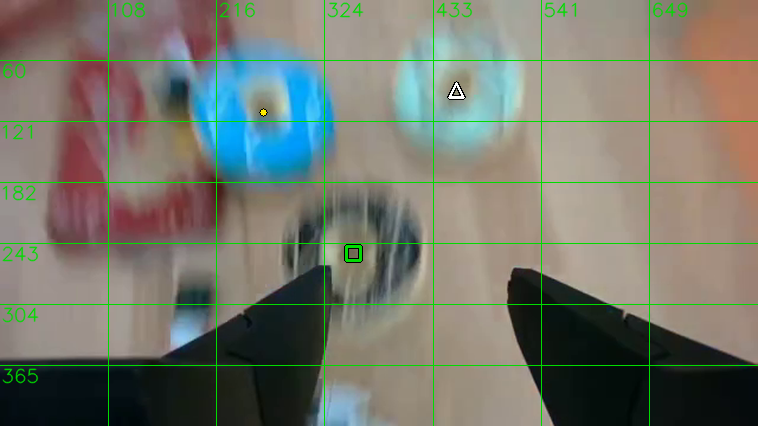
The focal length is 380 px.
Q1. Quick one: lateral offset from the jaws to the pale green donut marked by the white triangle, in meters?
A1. 0.034 meters right.

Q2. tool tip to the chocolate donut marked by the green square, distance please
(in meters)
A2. About 0.103 meters.

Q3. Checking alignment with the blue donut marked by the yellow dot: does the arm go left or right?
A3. Left.

